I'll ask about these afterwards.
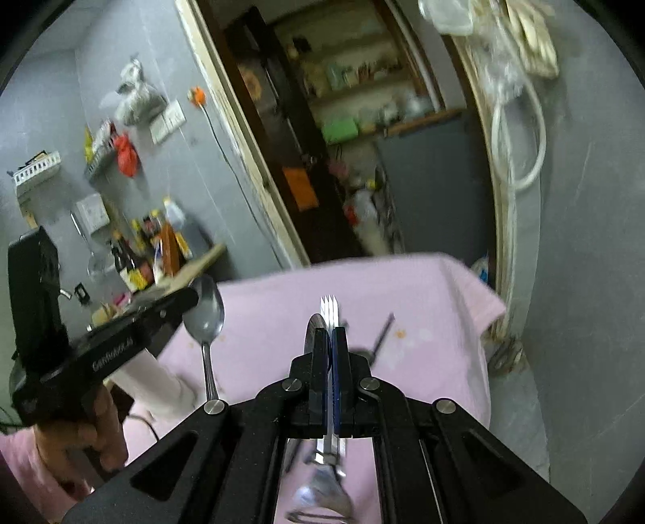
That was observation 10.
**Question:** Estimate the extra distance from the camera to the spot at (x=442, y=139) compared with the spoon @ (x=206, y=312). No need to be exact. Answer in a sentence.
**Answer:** It's 62 cm farther away.

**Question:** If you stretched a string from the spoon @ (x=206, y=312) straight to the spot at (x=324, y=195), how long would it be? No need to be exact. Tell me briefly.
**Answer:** ~138 cm

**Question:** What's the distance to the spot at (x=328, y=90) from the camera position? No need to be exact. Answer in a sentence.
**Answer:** The spot at (x=328, y=90) sits about 147 cm away.

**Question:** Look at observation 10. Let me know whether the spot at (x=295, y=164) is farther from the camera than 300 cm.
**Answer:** No

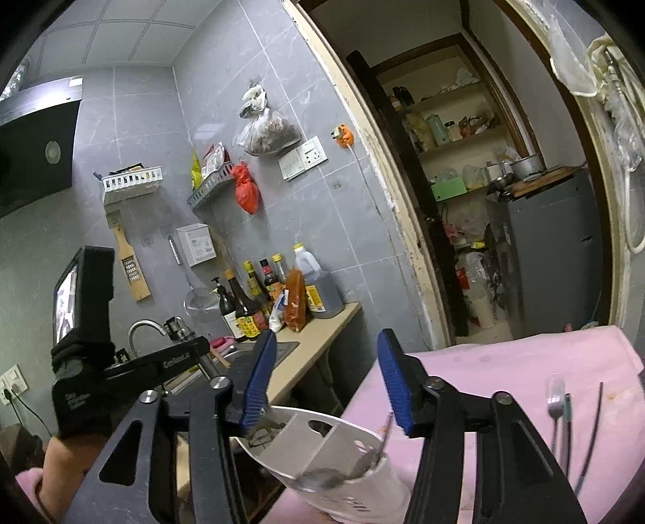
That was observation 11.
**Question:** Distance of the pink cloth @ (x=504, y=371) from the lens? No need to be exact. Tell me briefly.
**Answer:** About 27 cm from the camera.

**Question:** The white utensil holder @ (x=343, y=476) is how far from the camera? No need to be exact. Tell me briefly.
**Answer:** About 13 cm.

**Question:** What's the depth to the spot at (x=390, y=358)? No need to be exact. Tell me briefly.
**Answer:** About 10 cm from the camera.

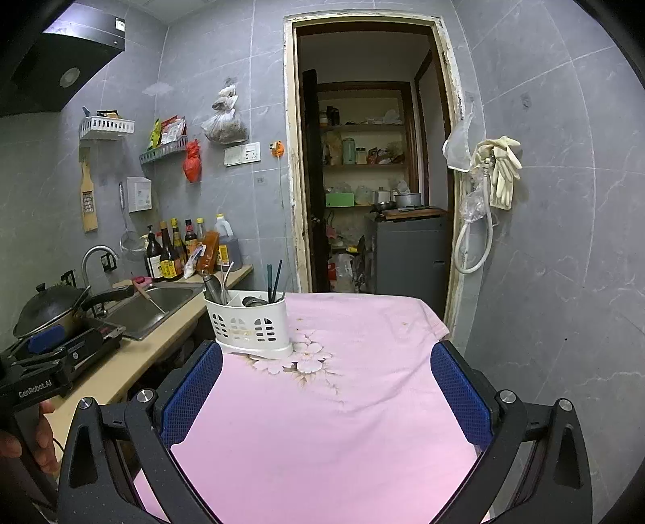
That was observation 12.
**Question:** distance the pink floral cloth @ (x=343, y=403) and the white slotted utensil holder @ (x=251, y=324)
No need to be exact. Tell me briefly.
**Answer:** Roughly 23 cm in a straight line.

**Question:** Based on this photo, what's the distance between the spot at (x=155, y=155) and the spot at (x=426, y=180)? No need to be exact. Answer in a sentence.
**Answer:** The distance is about 190 cm.

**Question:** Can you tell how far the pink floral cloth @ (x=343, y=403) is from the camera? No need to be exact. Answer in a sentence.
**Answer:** It's about 36 cm away.

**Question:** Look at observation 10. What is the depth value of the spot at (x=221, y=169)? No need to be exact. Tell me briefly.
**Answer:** Roughly 67 cm.

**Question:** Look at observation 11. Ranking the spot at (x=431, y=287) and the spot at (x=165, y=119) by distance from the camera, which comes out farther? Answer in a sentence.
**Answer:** My answer is the spot at (x=165, y=119).

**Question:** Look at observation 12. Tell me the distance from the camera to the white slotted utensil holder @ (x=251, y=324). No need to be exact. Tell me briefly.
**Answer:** Close to 46 cm.

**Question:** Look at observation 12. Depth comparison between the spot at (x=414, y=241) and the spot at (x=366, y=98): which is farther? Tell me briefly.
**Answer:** The spot at (x=366, y=98), by depth.

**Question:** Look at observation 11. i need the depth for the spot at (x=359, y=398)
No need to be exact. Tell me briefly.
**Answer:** Depth: 36 cm.

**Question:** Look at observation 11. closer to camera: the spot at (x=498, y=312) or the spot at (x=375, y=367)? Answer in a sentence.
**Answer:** It looks like the spot at (x=375, y=367) is nearer.

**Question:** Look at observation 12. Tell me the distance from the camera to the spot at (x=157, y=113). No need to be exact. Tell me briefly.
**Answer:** Roughly 87 cm.

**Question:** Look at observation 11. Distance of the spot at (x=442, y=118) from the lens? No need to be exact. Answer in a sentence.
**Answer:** The depth is 146 cm.

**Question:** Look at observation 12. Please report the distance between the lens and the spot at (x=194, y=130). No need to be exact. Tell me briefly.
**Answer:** 90 cm, roughly.

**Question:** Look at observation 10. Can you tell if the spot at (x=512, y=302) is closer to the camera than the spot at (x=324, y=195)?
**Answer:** Yes

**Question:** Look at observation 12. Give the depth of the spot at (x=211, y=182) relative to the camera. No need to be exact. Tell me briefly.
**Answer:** 98 cm or so.

